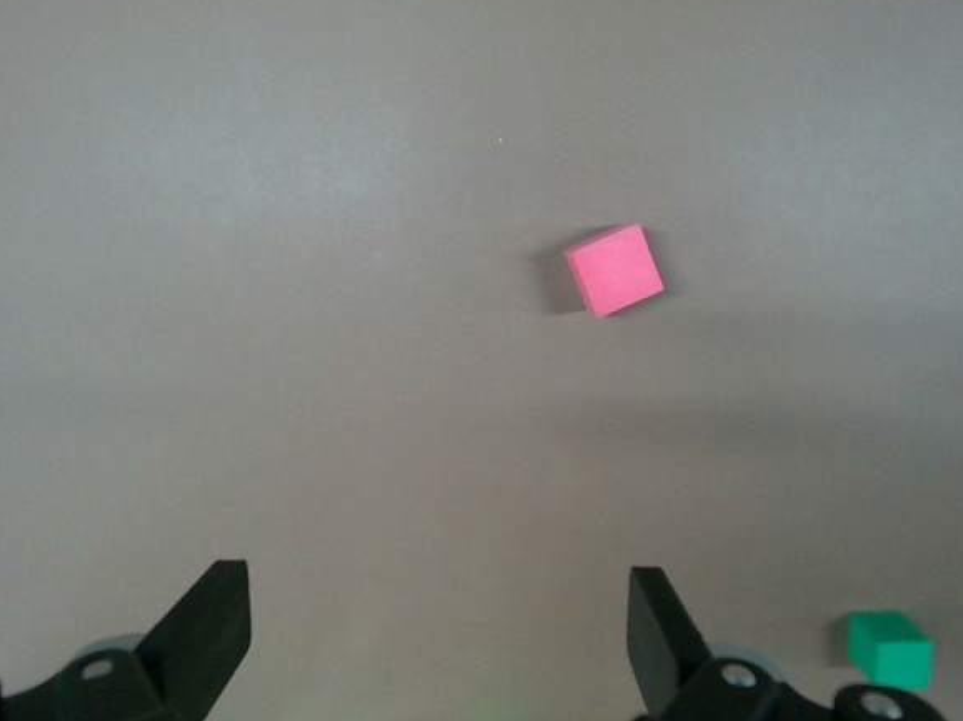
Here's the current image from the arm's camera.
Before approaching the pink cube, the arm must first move 119 mm right and 102 mm up.
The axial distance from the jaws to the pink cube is 376 mm.
